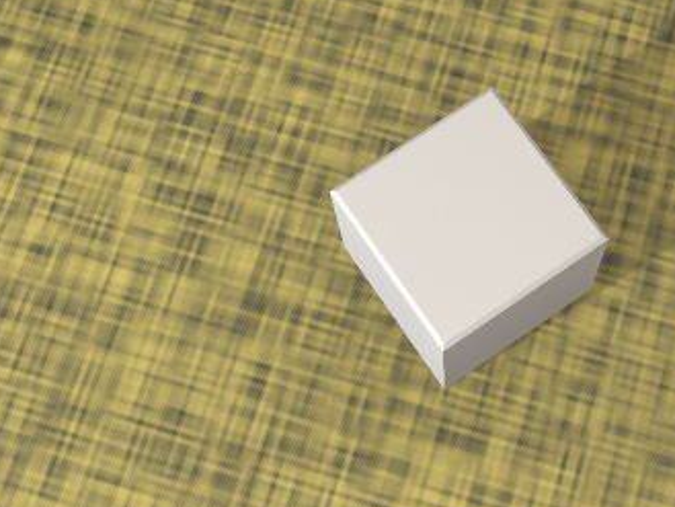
distance the spot at column 579, row 362 to the block at column 468, row 237: 4.4 centimeters.
the spot at column 409, row 255 vs the spot at column 661, row 60 closest: The spot at column 409, row 255.
depth of the block at column 468, row 237: 22.4 centimeters.
